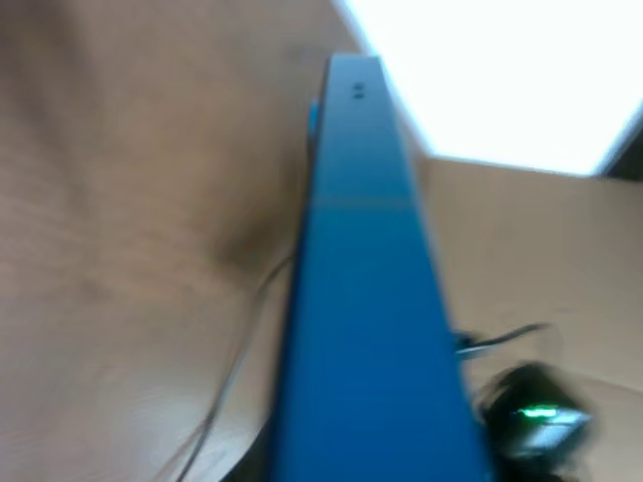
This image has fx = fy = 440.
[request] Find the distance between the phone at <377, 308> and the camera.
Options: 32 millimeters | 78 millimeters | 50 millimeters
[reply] 78 millimeters
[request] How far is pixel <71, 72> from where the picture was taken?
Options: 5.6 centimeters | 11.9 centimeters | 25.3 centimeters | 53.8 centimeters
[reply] 25.3 centimeters
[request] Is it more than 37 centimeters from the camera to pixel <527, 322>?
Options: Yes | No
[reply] Yes
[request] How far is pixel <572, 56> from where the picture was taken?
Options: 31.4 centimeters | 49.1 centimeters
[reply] 49.1 centimeters
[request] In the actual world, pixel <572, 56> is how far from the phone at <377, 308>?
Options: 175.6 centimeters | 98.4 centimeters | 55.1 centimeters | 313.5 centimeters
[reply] 55.1 centimeters
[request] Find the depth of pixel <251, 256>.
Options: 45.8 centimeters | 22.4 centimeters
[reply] 45.8 centimeters
